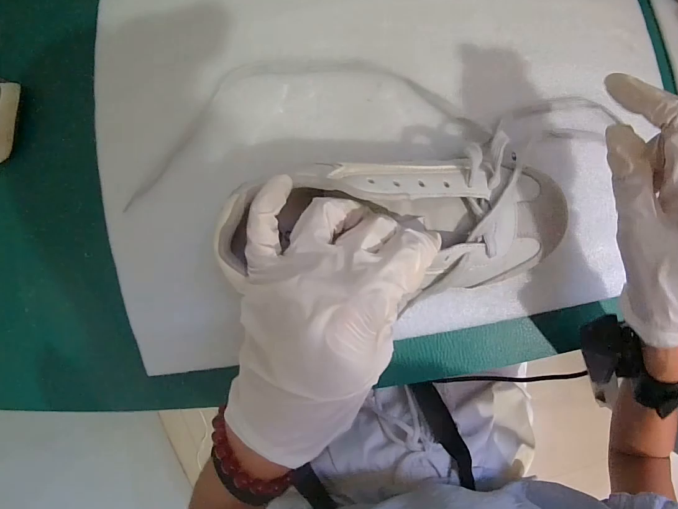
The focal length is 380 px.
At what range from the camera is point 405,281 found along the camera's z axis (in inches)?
7.01

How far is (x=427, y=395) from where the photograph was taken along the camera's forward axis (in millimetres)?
414

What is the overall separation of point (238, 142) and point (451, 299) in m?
0.197

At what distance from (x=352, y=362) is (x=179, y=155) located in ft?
0.673

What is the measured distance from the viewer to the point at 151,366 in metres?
0.302

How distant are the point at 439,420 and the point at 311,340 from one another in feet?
0.949

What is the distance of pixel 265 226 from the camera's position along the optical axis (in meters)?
0.194

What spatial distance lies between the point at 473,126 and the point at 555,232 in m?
0.097

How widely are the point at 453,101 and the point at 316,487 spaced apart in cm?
38.7

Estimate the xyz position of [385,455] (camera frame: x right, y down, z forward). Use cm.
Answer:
(4.5, 20.7, 35.5)

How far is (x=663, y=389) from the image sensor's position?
0.174 m

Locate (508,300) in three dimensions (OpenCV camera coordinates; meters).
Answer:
(0.132, 0.035, 0.277)

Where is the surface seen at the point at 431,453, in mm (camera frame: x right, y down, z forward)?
(91, 204, 346)

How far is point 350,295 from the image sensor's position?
0.527ft

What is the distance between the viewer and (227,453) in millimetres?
194

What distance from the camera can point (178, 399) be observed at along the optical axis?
1.028ft

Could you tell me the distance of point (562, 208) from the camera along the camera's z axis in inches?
8.90
